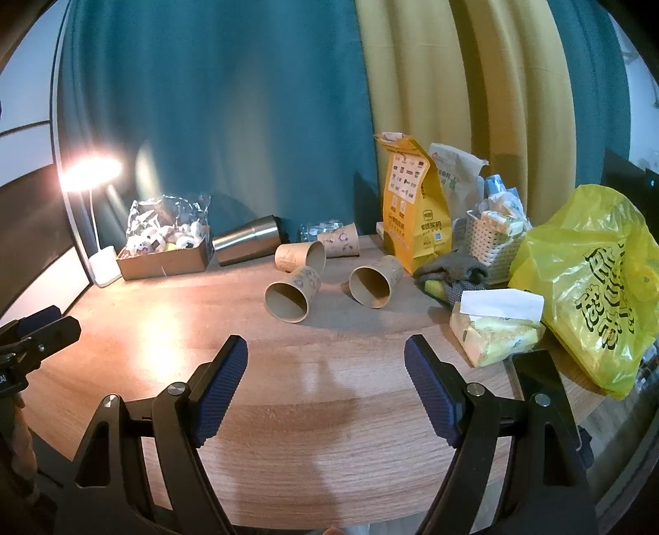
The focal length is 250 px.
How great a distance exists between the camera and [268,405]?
10.21 inches

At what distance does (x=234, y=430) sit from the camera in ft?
0.744

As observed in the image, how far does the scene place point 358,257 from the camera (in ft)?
1.810

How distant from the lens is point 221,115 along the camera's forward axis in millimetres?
466

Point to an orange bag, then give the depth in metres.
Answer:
(414, 214), 0.413 metres

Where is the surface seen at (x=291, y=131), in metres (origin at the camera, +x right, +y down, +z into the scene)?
(-0.078, -0.312, 0.514)

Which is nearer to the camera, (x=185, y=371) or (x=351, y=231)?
(x=185, y=371)

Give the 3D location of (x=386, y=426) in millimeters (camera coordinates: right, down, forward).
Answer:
(65, 168, 225)

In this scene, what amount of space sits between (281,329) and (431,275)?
0.261 m

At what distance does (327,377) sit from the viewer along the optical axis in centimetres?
29.2

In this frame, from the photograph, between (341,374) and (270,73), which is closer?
(341,374)

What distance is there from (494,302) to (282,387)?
11.16 inches

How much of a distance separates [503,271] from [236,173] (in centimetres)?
61.8

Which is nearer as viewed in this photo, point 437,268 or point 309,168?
point 437,268

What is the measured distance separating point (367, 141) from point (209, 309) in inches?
20.00

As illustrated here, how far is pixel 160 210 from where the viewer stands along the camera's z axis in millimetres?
521

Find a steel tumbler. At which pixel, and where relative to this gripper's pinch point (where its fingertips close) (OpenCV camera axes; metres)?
(246,245), offset (-0.176, -0.088, 0.414)

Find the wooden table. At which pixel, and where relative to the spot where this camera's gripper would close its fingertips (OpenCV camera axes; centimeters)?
(329, 390), offset (0.3, 10.7, 14.6)

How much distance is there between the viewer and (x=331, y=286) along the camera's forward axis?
1.521ft

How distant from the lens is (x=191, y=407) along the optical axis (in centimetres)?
6.5
